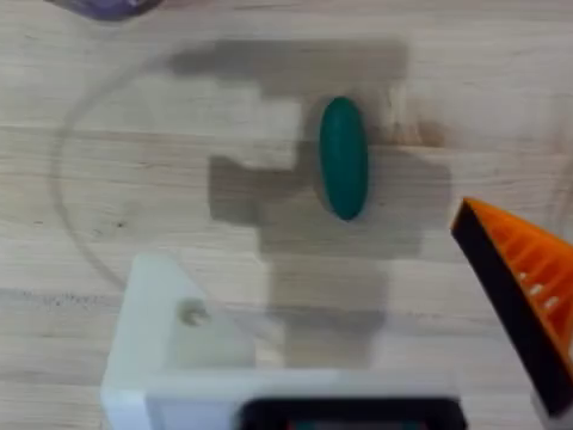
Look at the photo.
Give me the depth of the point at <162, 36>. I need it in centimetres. Approximately 33.2 centimetres.
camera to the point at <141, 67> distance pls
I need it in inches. The point at <141, 67> sits about 13.1 inches away.
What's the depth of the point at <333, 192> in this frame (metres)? The camera is 0.317 metres from the point at <333, 192>.
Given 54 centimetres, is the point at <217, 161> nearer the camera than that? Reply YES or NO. YES
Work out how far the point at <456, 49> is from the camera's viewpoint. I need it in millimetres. Depth: 342 millimetres.
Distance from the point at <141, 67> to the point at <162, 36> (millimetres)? 29 millimetres
